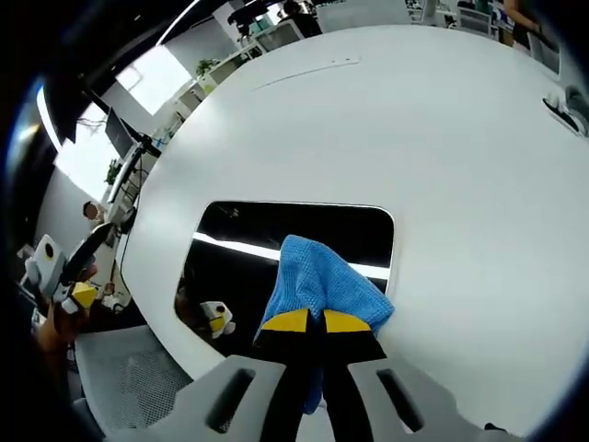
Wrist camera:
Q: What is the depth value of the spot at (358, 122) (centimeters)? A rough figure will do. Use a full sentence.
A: Relative to the camera, the spot at (358, 122) sits at a depth of 20 cm.
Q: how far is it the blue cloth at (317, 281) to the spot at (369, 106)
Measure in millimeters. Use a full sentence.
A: The Euclidean distance from the blue cloth at (317, 281) to the spot at (369, 106) measures 222 mm.
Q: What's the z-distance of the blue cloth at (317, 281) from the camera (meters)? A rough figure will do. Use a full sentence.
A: The blue cloth at (317, 281) has a depth from the camera of 0.11 m.
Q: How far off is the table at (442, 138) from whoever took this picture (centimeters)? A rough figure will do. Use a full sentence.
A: From the lens, the table at (442, 138) is about 15 cm away.
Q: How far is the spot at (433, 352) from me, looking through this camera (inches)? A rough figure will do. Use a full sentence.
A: The spot at (433, 352) appears at a camera distance of 3 in.
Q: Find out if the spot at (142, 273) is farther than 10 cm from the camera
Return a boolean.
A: true
